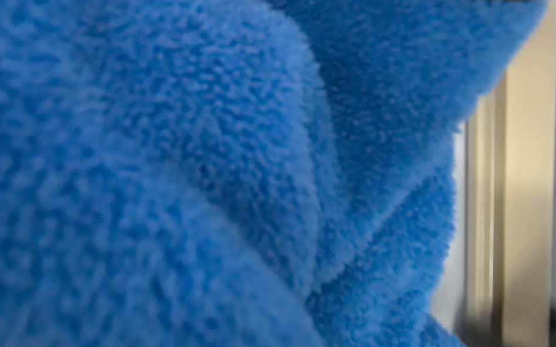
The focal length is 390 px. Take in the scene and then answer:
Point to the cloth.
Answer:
(75, 147)

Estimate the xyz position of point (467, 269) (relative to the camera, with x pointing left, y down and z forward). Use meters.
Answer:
(-0.062, 0.028, 0.155)

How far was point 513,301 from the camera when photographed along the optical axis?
0.155 meters

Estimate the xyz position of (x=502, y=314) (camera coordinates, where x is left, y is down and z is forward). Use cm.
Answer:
(-7.2, 4.1, 15.4)

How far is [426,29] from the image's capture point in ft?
0.223

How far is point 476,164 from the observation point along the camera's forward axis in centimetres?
14.8

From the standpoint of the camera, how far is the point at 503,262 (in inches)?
6.07

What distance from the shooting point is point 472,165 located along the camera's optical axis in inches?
5.84

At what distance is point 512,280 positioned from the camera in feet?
0.508

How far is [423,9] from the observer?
67mm

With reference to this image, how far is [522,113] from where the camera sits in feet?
0.480
